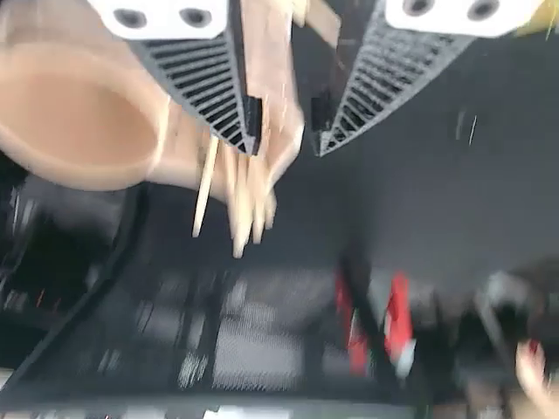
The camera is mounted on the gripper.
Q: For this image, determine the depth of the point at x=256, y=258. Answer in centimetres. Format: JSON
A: {"answer_cm": 55}
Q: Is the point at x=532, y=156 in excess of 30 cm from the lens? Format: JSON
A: {"answer": true}
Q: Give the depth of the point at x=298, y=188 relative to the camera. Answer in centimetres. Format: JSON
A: {"answer_cm": 44}
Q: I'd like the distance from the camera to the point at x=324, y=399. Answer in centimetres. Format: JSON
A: {"answer_cm": 40}
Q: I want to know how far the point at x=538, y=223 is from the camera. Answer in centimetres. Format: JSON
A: {"answer_cm": 52}
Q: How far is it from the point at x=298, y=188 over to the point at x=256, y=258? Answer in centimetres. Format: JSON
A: {"answer_cm": 15}
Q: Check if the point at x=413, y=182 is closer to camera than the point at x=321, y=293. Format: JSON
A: {"answer": true}
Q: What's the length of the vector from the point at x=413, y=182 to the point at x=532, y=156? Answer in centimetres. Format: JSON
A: {"answer_cm": 13}
